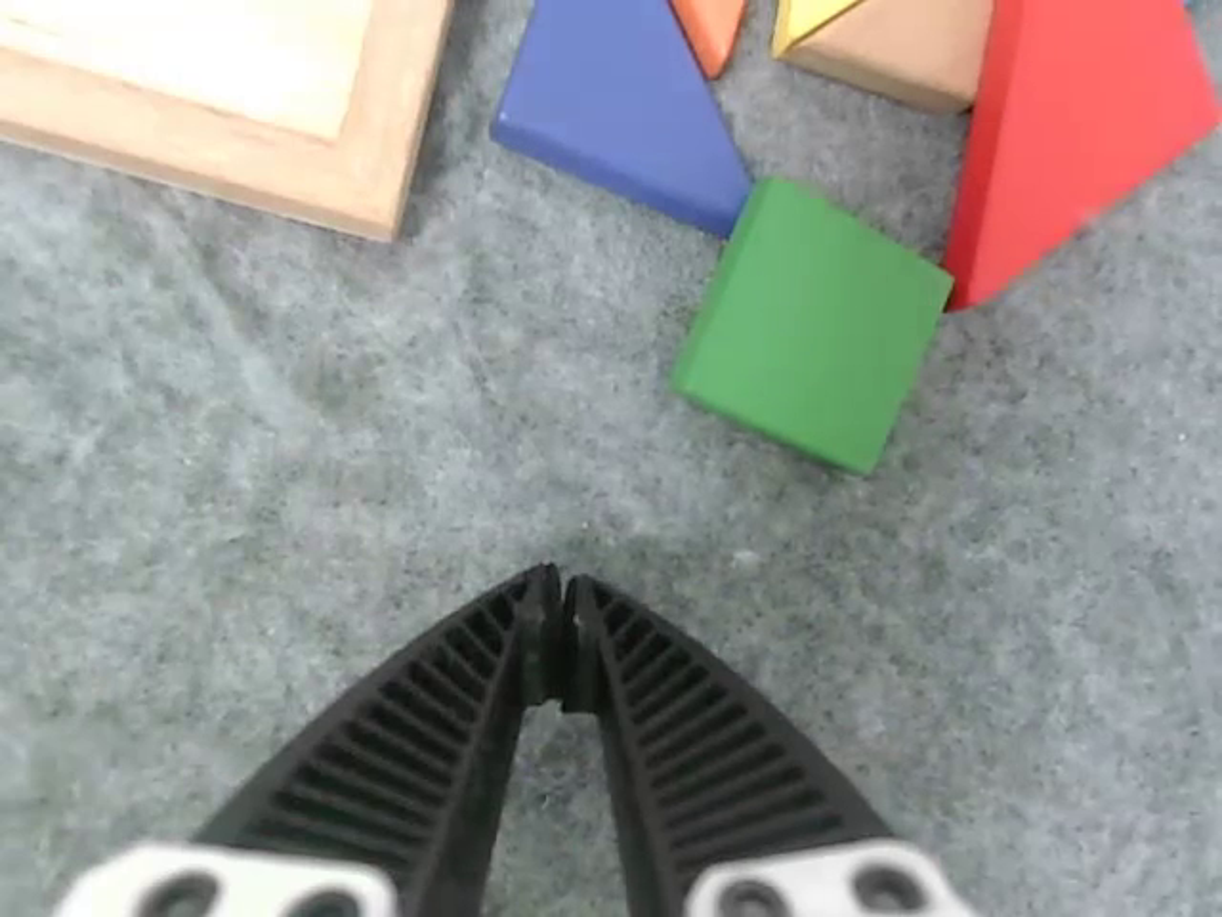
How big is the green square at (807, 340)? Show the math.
Actual size ~ 3.4 cm
Edge pixels: (765, 434), (861, 223)
Size in the image = sqrt((861 - 765)**2 + (434 - 223)**2) = 232 px
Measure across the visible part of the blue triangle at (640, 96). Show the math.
Actual size ~ 3.5 cm
Edge pixels: (520, 45), (727, 133)
Size in the image = sqrt((727 - 520)**2 + (133 - 45)**2) = 225 px
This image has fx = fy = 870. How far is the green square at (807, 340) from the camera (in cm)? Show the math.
Distance from the camera = focal length * actual size / size in the image = 870 * 3.4 / 232 = 12.8 cm
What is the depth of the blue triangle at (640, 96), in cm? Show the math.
Distance from the camera = focal length * actual size / size in the image = 870 * 3.5 / 225 = 13.5 cm
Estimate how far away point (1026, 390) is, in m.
0.152
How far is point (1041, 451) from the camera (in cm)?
15.2
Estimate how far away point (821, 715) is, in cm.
14.2
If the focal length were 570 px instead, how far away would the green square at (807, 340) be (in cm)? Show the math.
Distance from the camera = focal length * actual size / size in the image = 570 * 3.4 / 232 = 8.4 cm
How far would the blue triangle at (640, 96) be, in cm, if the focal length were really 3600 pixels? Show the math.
Distance from the camera = focal length * actual size / size in the image = 3600 * 3.5 / 225 = 56.0 cm
